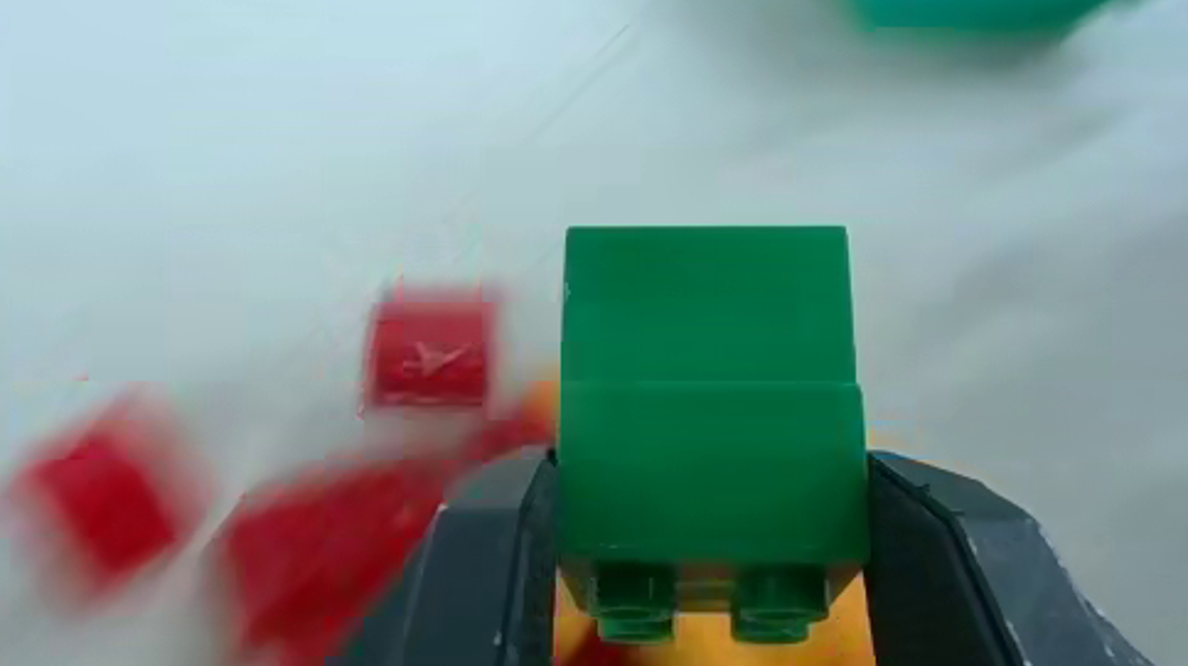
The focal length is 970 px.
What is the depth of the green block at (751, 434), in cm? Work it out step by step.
Actual size ≈ 3.1 cm
Opposite edges: (559, 434), (864, 434)
Size in pixels = 864 - 559 = 305 px
Distance from the camera = focal length * actual size / size in pixels = 970 * 3.1 / 305 = 9.9 cm
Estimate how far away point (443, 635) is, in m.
0.066
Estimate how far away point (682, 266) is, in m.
0.106
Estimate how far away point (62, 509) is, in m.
0.225
